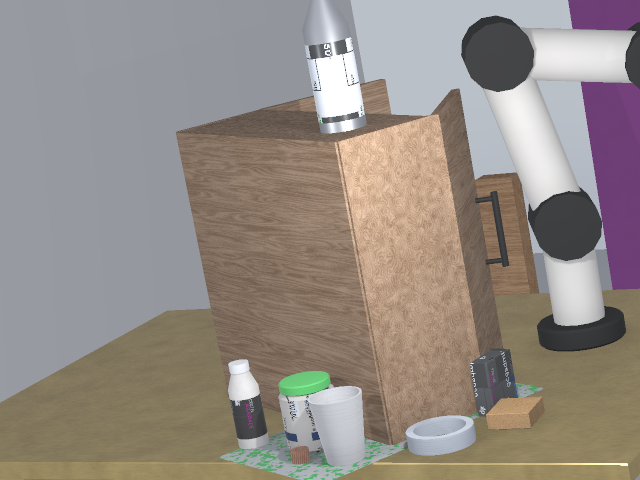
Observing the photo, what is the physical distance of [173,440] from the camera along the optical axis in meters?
2.908

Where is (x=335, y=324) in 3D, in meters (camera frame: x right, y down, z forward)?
(0.023, 0.123, 2.732)

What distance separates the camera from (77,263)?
6.047m

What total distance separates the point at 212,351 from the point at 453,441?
0.877 metres

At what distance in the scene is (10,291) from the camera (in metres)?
5.750

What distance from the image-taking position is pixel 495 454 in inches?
101.29

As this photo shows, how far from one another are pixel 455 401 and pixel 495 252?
268.1 cm

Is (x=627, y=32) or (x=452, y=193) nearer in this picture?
(x=452, y=193)

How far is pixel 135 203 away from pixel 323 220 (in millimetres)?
3712

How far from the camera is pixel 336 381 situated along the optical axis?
2.774 meters

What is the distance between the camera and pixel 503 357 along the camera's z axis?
9.022 ft

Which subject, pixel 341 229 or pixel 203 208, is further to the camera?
pixel 203 208

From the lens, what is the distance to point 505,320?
3241 millimetres

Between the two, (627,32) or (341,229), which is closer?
(341,229)

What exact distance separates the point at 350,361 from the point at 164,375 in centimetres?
65.6

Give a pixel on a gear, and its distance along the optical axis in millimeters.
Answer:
(300, 455), 2680 millimeters

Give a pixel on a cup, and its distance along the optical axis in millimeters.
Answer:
(339, 423), 2622 millimeters

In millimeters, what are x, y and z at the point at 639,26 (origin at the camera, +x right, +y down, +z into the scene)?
(505, -337, 2970)

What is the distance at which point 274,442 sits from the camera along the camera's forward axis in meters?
2.805
